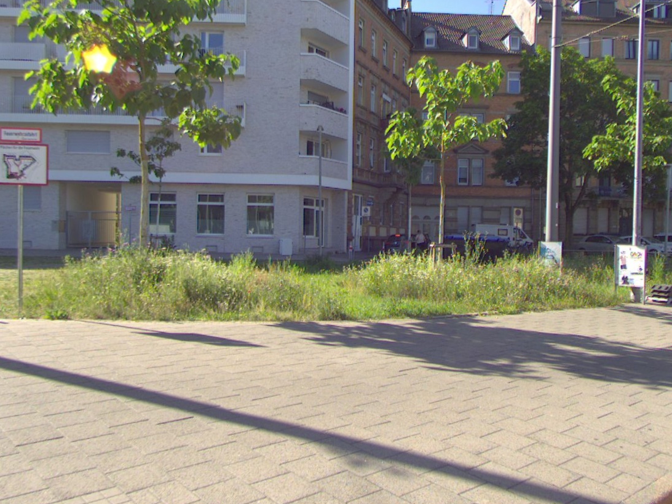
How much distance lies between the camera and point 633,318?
10.6 m

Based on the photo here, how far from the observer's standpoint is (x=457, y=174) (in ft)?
163

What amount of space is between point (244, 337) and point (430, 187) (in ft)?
143

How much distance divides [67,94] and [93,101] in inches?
32.7

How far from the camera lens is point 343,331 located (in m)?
8.11

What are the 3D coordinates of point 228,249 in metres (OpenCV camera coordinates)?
(-6.12, -0.13, 34.47)

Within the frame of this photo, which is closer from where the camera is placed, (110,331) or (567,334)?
(110,331)

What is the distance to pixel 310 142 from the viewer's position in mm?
39200

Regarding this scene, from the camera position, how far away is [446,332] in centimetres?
840

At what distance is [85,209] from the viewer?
38.0m

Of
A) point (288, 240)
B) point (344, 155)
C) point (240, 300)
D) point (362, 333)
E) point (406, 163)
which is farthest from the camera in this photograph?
point (344, 155)

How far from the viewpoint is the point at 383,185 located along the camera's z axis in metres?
42.8

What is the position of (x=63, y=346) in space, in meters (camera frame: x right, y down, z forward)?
(-2.93, 0.97, 6.52)

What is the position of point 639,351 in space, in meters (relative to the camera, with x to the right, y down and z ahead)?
(3.77, 1.19, 7.67)

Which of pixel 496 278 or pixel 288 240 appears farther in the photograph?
pixel 288 240

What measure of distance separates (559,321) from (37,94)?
32.2 ft

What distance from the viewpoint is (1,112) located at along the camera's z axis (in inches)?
1284

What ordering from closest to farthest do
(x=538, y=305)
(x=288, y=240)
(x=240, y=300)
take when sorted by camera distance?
(x=240, y=300), (x=538, y=305), (x=288, y=240)

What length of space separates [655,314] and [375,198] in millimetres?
31464

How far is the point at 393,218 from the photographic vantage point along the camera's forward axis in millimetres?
46744

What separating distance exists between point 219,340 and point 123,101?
4917 millimetres

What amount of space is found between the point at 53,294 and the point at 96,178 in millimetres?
25864

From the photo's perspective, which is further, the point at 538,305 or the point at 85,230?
the point at 85,230
